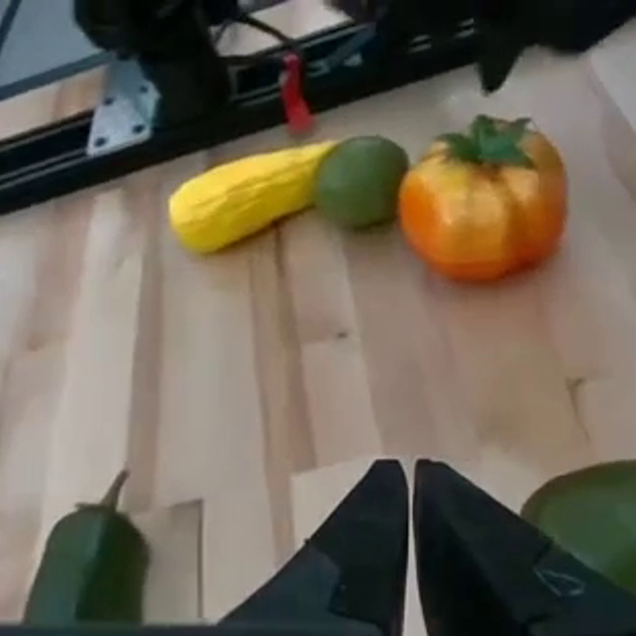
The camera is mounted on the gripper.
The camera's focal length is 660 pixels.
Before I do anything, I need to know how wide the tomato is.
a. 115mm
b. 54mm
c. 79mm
c. 79mm
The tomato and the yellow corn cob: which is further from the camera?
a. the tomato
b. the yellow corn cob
b. the yellow corn cob
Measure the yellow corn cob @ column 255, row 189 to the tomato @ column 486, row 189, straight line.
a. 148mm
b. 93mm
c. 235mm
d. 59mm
a. 148mm
